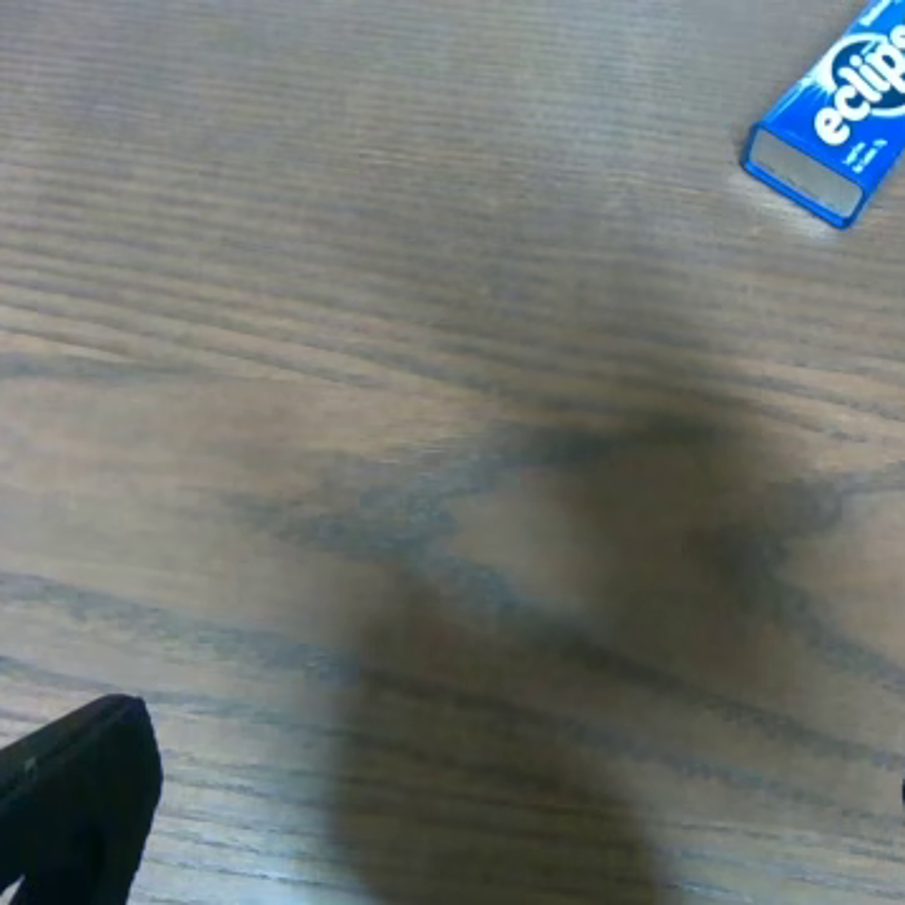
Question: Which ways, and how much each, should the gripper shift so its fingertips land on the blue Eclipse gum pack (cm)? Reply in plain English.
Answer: You'd move 8.3 cm right, 5.0 cm up and 17.0 cm forward.

